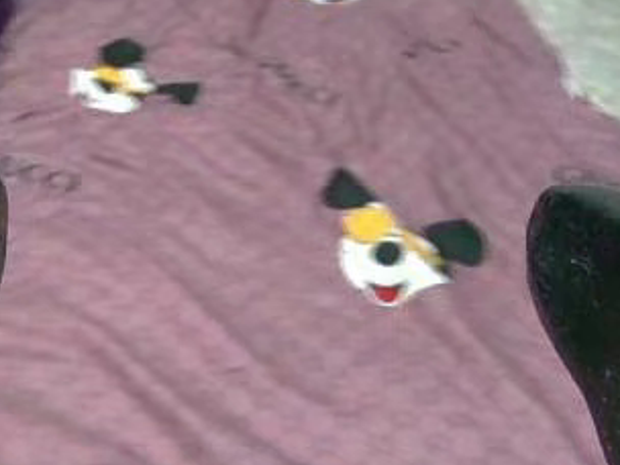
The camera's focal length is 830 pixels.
**Along the viewing direction, how far away is the spot at column 41, row 192? A rough figure will do.**
26 inches

**distance from camera to the spot at column 313, row 402? A rough figure will do.**
21 inches

**Measured from the camera, is the spot at column 174, row 221 farther than the spot at column 594, row 245?**
yes

**Which one is deeper in the image, the spot at column 351, row 52 or the spot at column 431, row 372?**
the spot at column 351, row 52

